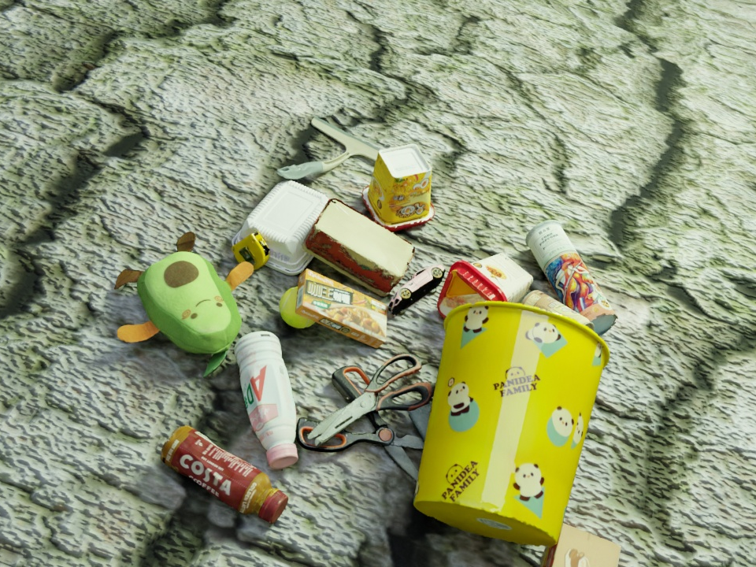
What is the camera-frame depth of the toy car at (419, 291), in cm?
119.0
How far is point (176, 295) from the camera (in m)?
1.054
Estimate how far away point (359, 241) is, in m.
1.145
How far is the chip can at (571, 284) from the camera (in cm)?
123.8
